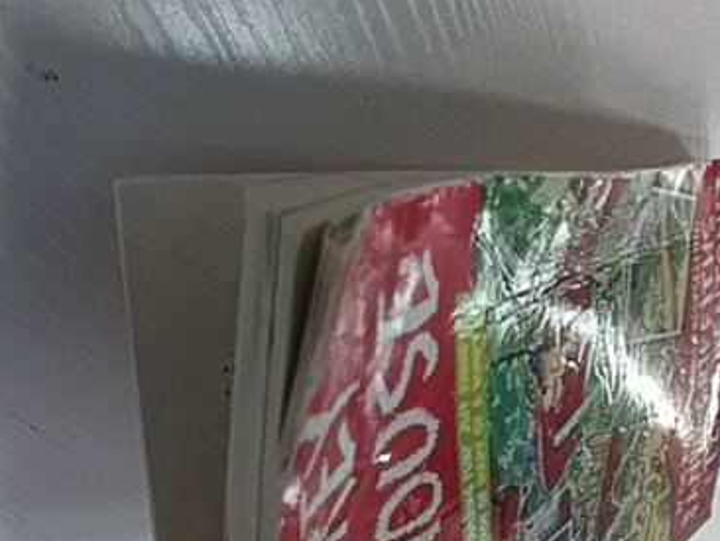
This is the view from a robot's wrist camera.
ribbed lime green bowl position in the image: not visible
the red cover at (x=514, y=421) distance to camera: 12.2 centimeters
